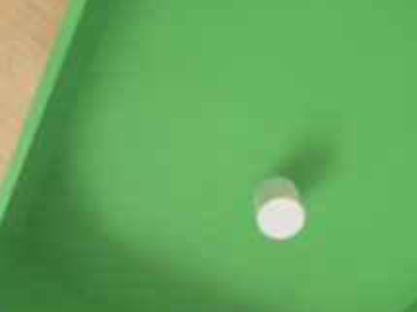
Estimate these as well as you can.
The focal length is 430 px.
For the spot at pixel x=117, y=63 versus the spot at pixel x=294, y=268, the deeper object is the spot at pixel x=294, y=268.
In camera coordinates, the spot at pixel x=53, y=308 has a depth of 236 mm.
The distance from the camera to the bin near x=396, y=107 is 210 mm.
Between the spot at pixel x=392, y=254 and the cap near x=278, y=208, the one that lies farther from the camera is the spot at pixel x=392, y=254.
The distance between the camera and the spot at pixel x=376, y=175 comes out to 223 mm.
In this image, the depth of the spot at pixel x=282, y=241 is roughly 241 mm.
